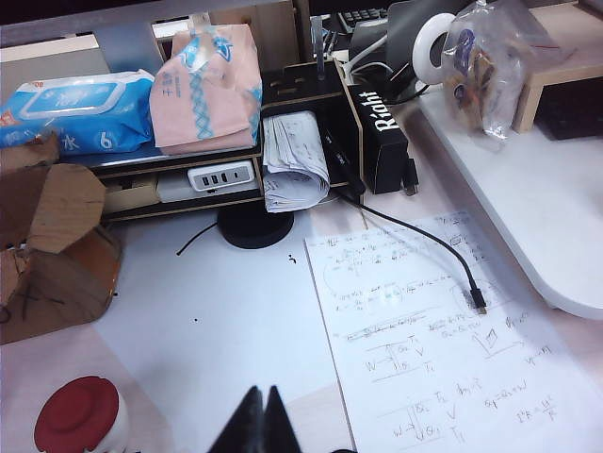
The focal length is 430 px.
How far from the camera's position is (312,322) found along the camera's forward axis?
45.2cm

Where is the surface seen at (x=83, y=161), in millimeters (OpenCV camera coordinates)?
(-257, -73, 495)

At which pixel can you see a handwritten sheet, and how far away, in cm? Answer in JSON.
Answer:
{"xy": [433, 329], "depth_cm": 43.0}

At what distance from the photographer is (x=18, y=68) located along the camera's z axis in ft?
2.051

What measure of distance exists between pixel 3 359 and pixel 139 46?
40.1 cm

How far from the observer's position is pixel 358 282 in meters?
0.482

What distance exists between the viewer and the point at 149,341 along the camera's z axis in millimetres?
454

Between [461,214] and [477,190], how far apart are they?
5.2cm

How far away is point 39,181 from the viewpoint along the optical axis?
447 mm

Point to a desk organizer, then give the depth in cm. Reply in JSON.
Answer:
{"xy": [346, 114], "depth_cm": 55.3}

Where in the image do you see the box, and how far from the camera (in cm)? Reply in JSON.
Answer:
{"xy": [53, 241], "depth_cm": 37.7}

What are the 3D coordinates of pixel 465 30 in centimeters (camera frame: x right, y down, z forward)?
(18.8, -22.9, 50.9)

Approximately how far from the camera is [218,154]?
49.8 centimetres

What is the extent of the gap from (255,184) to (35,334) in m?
0.297

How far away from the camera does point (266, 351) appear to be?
43.1cm

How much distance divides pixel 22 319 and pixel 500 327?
0.490 m

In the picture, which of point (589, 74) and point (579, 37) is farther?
point (579, 37)

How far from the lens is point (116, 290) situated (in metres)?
0.509

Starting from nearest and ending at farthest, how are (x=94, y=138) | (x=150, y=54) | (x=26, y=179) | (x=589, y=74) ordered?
(x=26, y=179)
(x=94, y=138)
(x=589, y=74)
(x=150, y=54)

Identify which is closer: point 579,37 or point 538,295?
point 538,295
